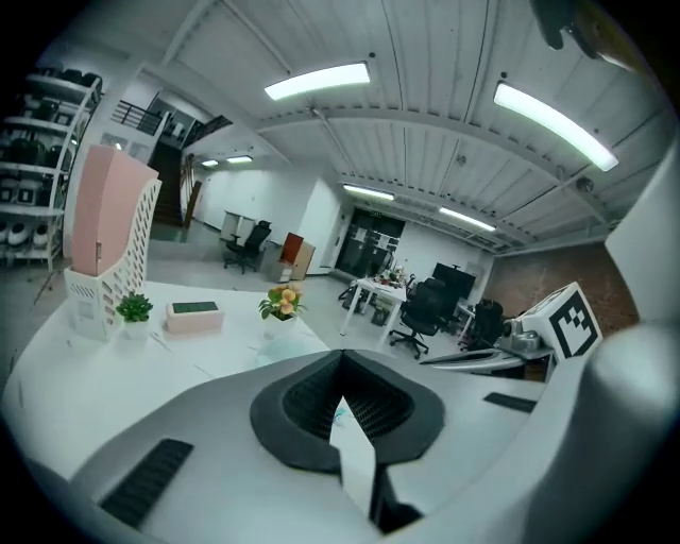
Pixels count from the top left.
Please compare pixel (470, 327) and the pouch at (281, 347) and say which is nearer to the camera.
pouch at (281, 347)
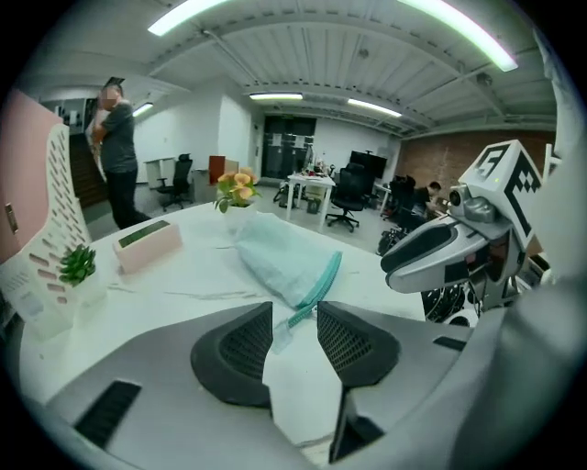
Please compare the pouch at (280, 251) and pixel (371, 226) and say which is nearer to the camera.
pouch at (280, 251)
